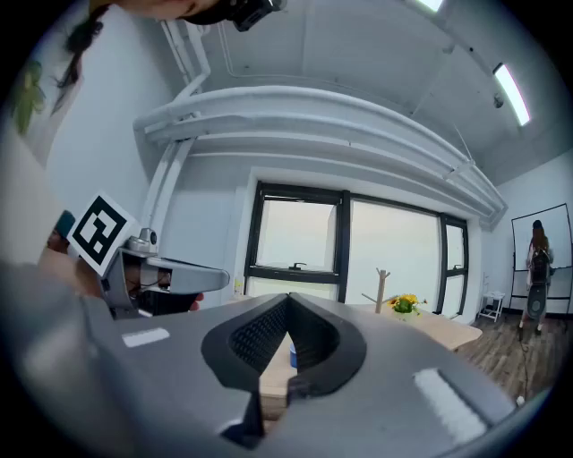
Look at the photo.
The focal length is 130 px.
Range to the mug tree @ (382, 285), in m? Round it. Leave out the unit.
0.41
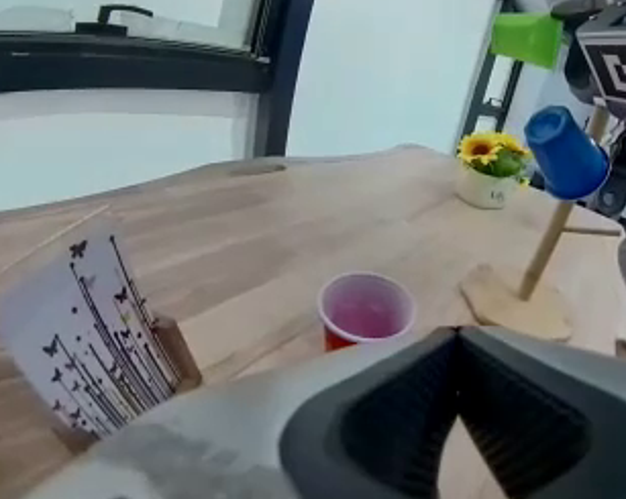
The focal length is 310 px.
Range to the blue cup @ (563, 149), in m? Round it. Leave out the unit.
0.19
